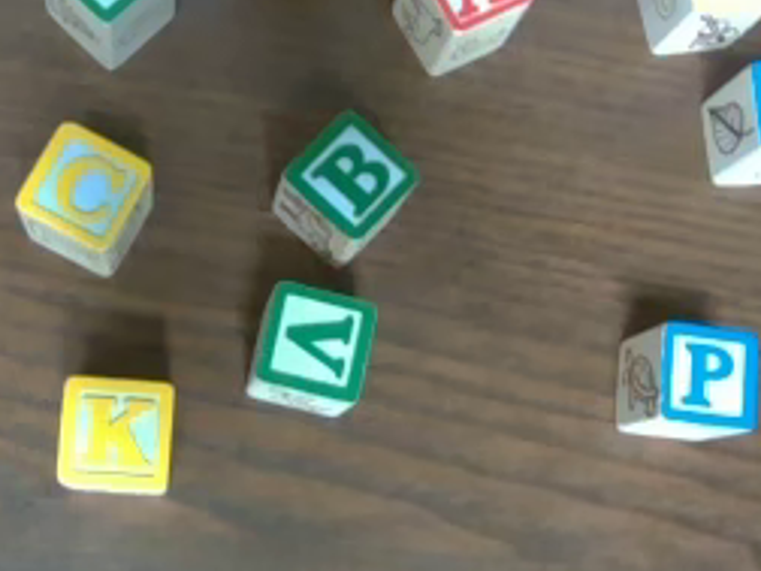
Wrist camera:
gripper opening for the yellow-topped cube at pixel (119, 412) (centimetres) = 3
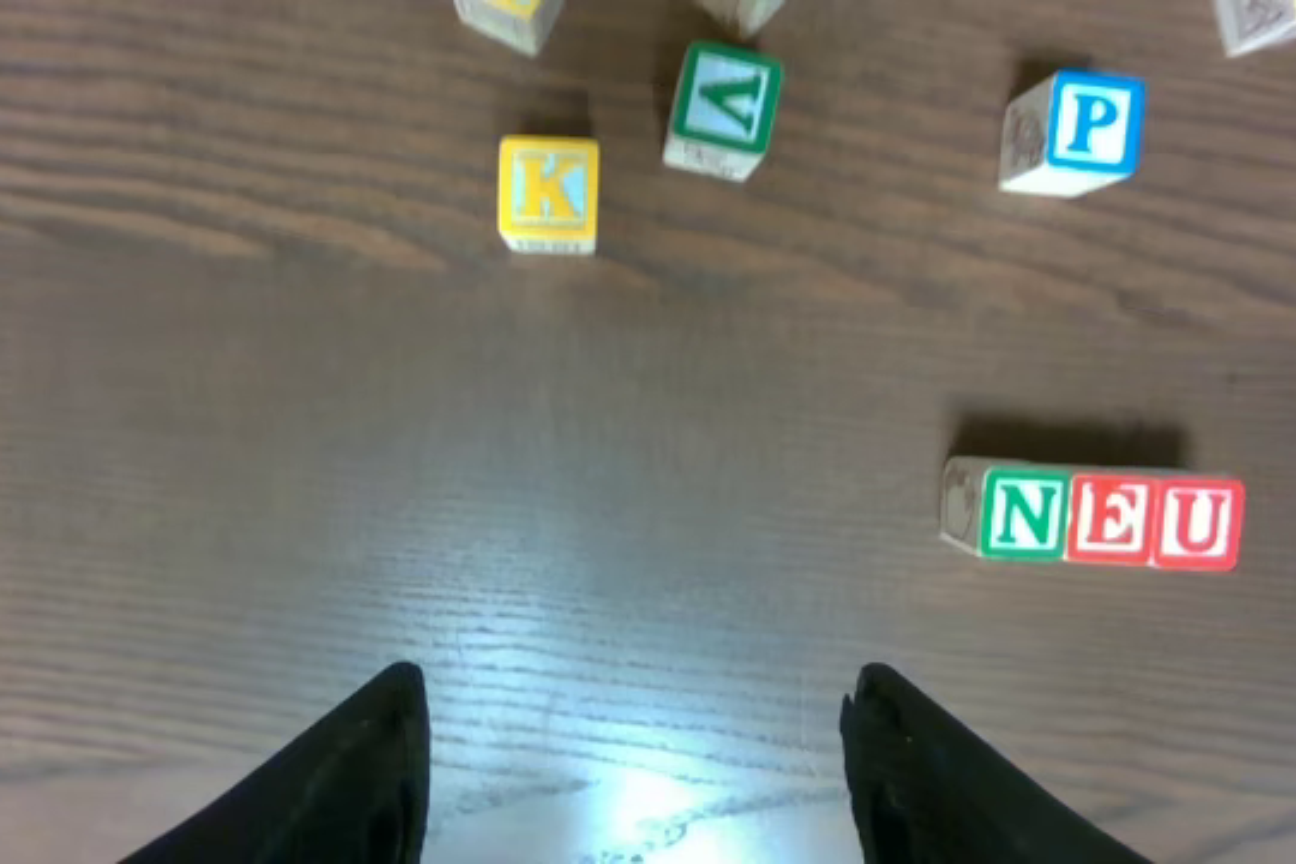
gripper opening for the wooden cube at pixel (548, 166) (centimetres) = 3
